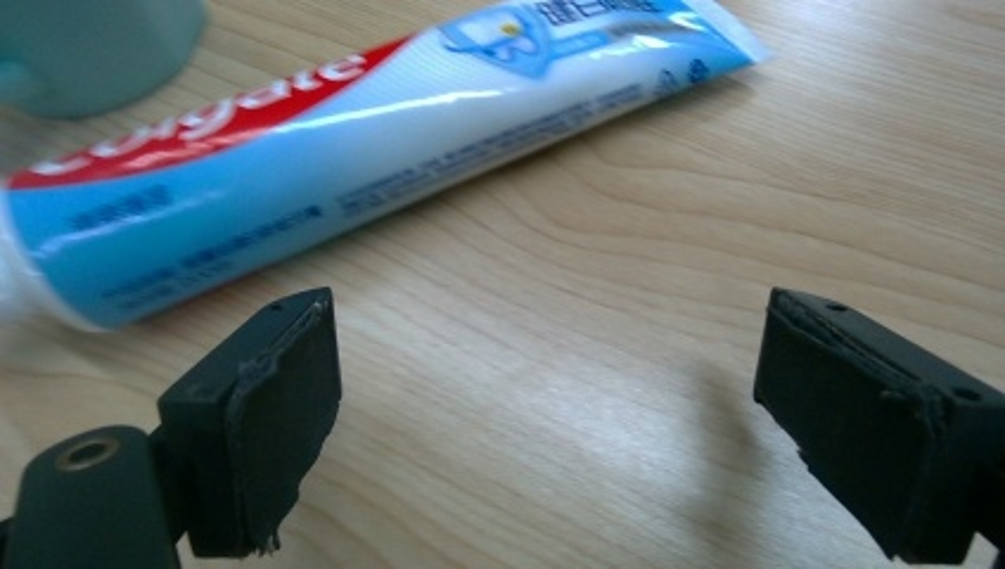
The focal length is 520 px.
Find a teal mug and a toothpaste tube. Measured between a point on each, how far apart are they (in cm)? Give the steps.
Teal mug: pixel (88, 50), depth ~ 14.8 cm
Toothpaste tube: pixel (145, 219), depth ~ 10.3 cm
Difference across the image ~ 7.2 cm
Depth difference = 14.8 - 10.3 = 4.5 cm
Straight-line distance = sqrt(difference across the image**2 + depth difference**2) = sqrt(7.2**2 + 4.5**2) = 8.5 cm
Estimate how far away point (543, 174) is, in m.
0.143
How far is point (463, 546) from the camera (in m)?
0.101
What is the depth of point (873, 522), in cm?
6.6
